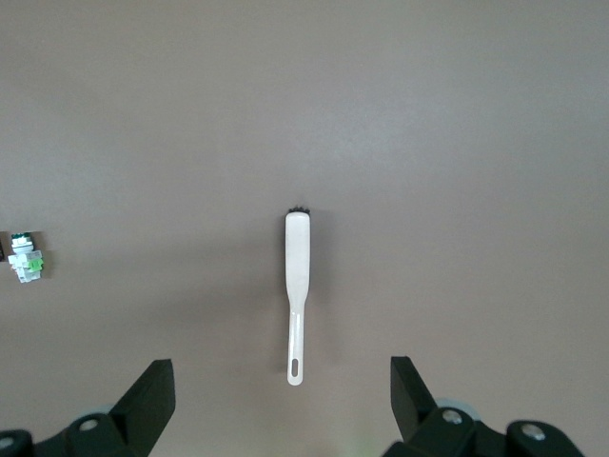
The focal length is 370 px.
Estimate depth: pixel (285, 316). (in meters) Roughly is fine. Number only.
0.66

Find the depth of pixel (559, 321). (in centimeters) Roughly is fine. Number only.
66

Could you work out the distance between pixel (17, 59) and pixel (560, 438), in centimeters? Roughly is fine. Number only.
81

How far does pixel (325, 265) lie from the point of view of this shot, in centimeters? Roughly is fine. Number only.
65

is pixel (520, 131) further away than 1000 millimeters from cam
No

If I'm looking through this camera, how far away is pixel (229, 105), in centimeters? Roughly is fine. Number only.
60

